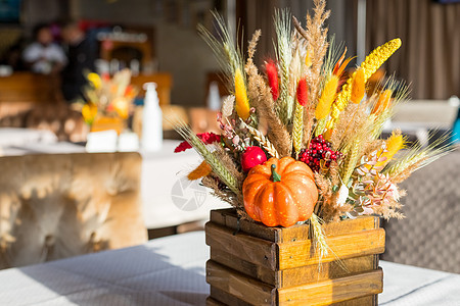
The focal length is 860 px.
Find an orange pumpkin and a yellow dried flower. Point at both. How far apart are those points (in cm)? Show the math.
Orange pumpkin: pixel (280, 192), depth ≈ 102.1 cm
Yellow dried flower: pixel (368, 72), depth ≈ 105.3 cm
Offset in the image plane ≈ 18.1 cm
Depth offset = 105.3 − 102.1 = 3.2 cm
Distance = √(offset in the image plane² + depth offset²) = √(18.1² + 3.2²) = 18.4 cm
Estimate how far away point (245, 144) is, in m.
1.066
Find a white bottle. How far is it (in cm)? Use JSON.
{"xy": [151, 119], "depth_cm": 240.0}
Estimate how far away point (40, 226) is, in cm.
162.1
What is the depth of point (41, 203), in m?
1.628
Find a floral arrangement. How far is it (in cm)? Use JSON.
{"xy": [107, 96], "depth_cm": 255.7}
